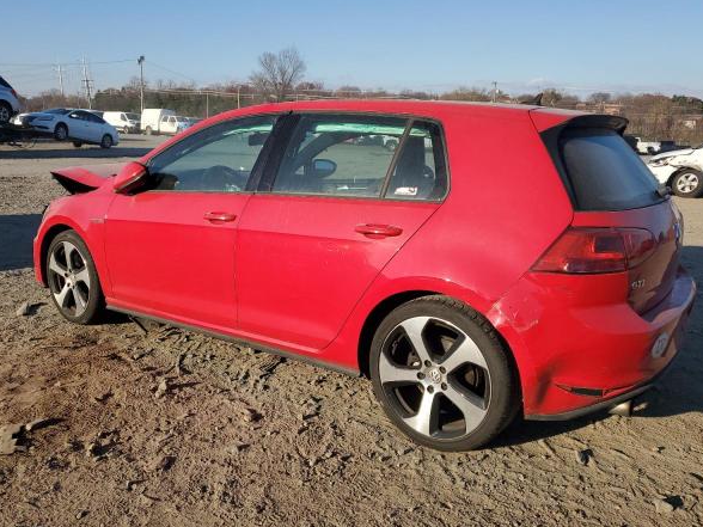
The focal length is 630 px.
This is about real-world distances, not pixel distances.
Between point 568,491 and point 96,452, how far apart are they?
214cm

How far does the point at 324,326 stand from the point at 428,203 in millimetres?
864

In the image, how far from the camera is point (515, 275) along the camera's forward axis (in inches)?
107

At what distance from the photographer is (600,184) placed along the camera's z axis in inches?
115

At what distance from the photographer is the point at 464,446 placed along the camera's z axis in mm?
2932

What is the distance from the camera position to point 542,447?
10.0ft

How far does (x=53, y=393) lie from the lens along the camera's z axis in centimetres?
352

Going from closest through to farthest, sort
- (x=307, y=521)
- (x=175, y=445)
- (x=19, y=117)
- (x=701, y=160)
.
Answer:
1. (x=307, y=521)
2. (x=175, y=445)
3. (x=701, y=160)
4. (x=19, y=117)

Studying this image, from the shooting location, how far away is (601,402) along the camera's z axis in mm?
2763

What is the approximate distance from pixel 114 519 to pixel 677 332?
267 cm

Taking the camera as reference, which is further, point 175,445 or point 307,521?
point 175,445

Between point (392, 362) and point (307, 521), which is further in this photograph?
point (392, 362)

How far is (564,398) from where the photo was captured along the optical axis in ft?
9.07

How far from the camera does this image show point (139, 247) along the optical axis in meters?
4.04

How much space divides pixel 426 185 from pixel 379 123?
52cm

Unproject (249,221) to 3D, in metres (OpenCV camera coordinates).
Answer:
(-0.57, -0.23, 3.50)

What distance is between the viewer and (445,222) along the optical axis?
2.92 metres

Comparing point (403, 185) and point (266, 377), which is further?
point (266, 377)

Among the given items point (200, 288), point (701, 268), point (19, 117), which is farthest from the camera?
point (19, 117)

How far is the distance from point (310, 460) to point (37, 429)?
139 centimetres

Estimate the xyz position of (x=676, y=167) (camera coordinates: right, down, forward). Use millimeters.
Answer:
(7242, -2135, 13938)

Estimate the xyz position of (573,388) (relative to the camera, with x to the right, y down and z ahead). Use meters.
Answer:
(0.97, 0.55, 2.74)

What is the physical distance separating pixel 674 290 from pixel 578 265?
0.88 m
